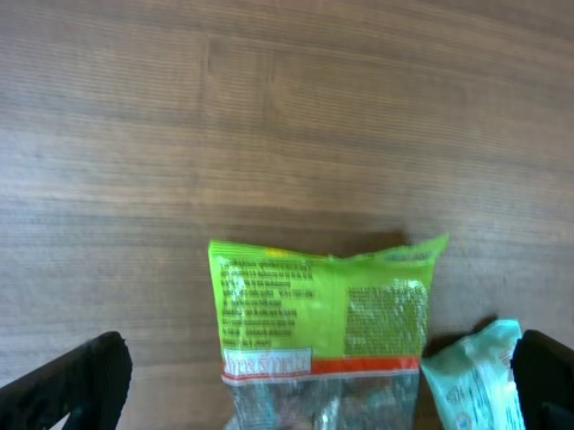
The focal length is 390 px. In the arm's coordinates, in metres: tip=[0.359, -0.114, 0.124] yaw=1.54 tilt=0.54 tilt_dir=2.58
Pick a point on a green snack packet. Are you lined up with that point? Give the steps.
Green snack packet: pixel (324, 315)
Spot straight below the gripper: (260, 281)
Error right in the picture ≈ 0.035 m
Error up in the picture ≈ -0.020 m
Picture right, in the arm's axes = (cos(yaw), sin(yaw)) = (cos(1.54), sin(1.54)) = (0.031, 1.000)
Picture up, in the arm's axes = (-sin(yaw), cos(yaw)) = (-1.000, 0.031)
Move = error right × picture right + error up × picture up = 0.035 × (0.031, 1.000) + (-0.020) × (-1.000, 0.031) = (0.021, 0.034) m
New position = tip + move = (0.359, -0.114) + (0.021, 0.034) = (0.380, -0.080) m
Length of the move = √(0.021² + 0.034²) = 0.040 m
Lined up (within 0.02 m)? 0.040 ≥ 0.02, so no
